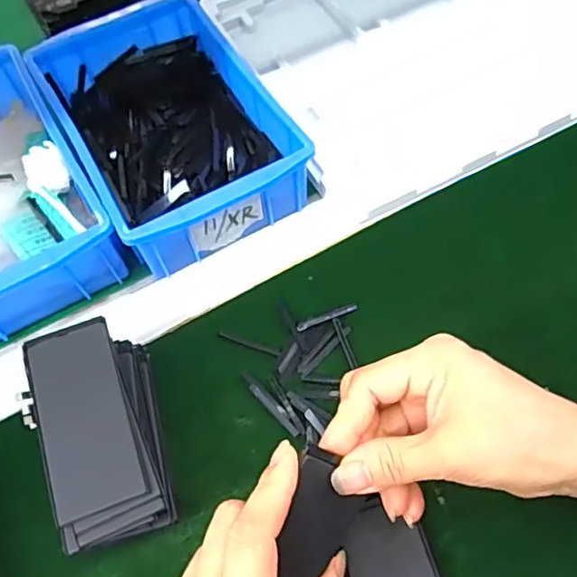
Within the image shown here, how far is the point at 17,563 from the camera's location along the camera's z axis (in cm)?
31.0

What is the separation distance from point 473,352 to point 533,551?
123 millimetres

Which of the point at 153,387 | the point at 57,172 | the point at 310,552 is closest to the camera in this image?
the point at 310,552

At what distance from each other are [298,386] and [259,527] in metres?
0.13

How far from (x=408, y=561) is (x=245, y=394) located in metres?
0.13

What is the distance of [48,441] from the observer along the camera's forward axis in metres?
0.28

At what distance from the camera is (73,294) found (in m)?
0.39

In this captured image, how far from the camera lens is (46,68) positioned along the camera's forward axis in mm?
437

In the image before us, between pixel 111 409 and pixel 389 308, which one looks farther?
pixel 389 308

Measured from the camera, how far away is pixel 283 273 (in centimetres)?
39.1

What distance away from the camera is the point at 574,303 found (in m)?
0.37

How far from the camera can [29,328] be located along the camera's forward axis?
1.281 ft

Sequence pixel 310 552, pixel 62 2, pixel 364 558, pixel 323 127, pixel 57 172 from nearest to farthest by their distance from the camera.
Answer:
1. pixel 310 552
2. pixel 364 558
3. pixel 57 172
4. pixel 323 127
5. pixel 62 2

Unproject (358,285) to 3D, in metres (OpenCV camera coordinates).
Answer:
(0.047, -0.001, 0.380)

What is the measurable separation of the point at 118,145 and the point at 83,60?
0.267ft

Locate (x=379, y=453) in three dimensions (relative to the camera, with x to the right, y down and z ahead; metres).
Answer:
(0.040, 0.073, 0.247)

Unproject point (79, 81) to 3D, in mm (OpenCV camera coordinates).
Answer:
(-161, -159, 455)

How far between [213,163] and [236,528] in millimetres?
278

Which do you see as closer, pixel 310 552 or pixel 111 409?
pixel 310 552

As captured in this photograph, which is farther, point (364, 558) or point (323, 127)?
point (323, 127)

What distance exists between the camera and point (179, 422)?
341mm

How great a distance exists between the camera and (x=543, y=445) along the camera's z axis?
22.8 cm

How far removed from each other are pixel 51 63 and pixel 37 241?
0.15 m
